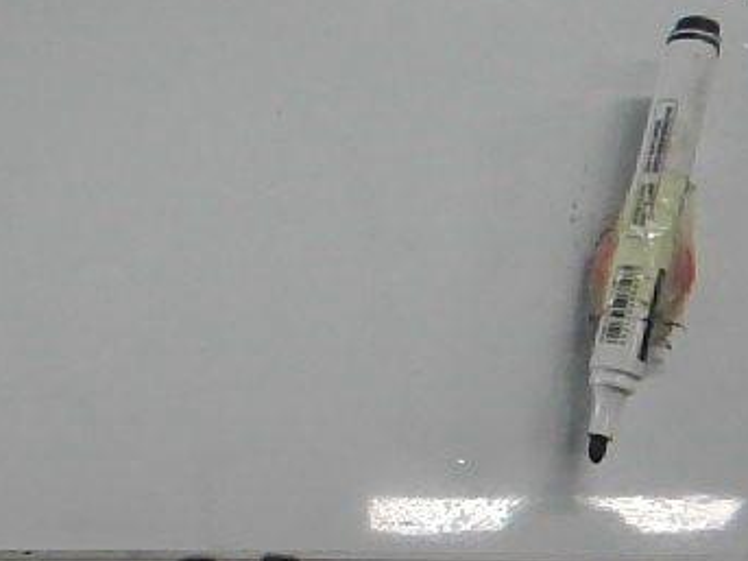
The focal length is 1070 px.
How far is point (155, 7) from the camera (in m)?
0.37
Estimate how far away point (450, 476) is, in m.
0.32
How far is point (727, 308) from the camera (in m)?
0.33
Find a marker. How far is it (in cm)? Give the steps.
Pixel: (644, 263)
Edges: (596, 462), (707, 17)
Apparent size = √((707 − 596)² + (462 − 17)²) = 459 px
Physical size ≈ 13.8 cm
Distance = focal length × physical size / apparent size = 1070 × 13.8 / 459 = 32.2 cm
